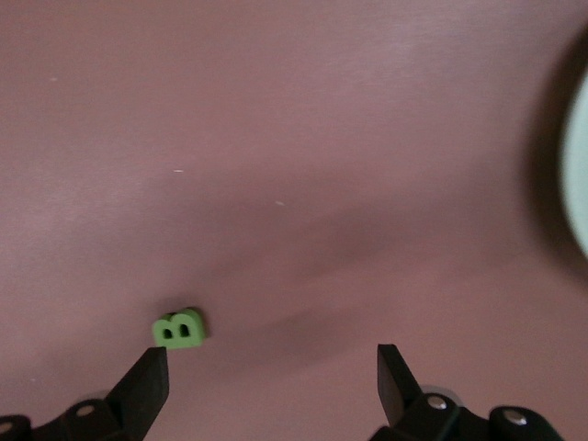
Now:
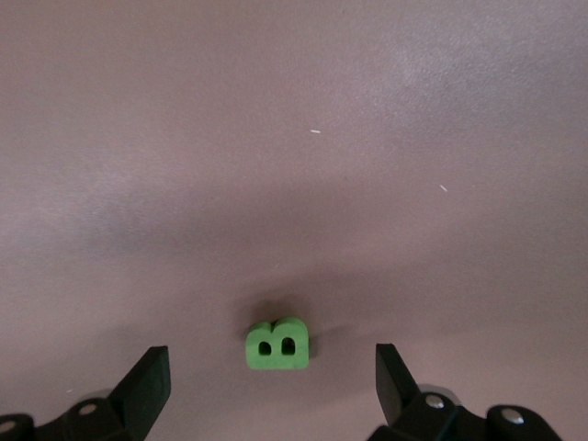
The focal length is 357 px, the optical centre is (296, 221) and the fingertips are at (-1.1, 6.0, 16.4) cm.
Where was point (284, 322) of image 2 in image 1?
[179, 313]
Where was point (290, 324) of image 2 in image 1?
[184, 314]
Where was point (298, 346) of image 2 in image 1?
[191, 330]
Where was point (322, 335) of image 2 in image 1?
[212, 320]
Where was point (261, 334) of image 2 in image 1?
[162, 323]
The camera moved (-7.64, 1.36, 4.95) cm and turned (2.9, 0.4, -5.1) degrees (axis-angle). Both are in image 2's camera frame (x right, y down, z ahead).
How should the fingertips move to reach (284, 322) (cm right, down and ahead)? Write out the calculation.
Same point in image 1: (179, 313)
Lens distortion: small
Without the rotation = (179, 313) rotated by (-2.9, -0.4, 5.1) degrees = (166, 322)
Parallax in x = 166 - 284 = -118 px
Pixels from centre = 166 - 296 = -130 px
Depth = (focal length * move right - pixels from centre * move ahead) / parallax = (357 * (-7.64) - (-130) * 4.95) / (-118) = (-2727.48 - (-643.5)) / (-118) = -2083.98 / (-118) = 17.7 cm
Right of the camera = (x - centre x) * depth / focal length = (284 - 296) * 17.7 / 357 = -0.6 cm
Down from the camera = (y - centre y) * depth / focal length = (322 - 221) * 17.7 / 357 = 5.0 cm
From the fingertips = (right, down, depth) - fingertips = (-0.6, 5.0, 17.7) - (-1.1, 6.0, 16.4) = (0.5, -1.0, 1.3) cm
Would the fingertips close on that exact spot? maybe
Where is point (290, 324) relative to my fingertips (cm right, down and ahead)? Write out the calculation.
Same point in image 1: (184, 314)
Lens distortion: small
Without the rotation = (184, 314) rotated by (-2.9, -0.4, 5.1) degrees = (171, 323)
Parallax in x = 171 - 290 = -119 px
Pixels from centre = 171 - 296 = -125 px
Depth = (focal length * move right - pixels from centre * move ahead) / parallax = (357 * (-7.64) - (-125) * 4.95) / (-119) = (-2727.48 - (-618.75)) / (-119) = -2108.73 / (-119) = 17.7 cm
Right of the camera = (x - centre x) * depth / focal length = (290 - 296) * 17.7 / 357 = -0.3 cm
Down from the camera = (y - centre y) * depth / focal length = (324 - 221) * 17.7 / 357 = 5.1 cm
From the fingertips = (right, down, depth) - fingertips = (-0.3, 5.1, 17.7) - (-1.1, 6.0, 16.4) = (0.8, -0.9, 1.3) cm
Would the fingertips close on that exact spot? maybe
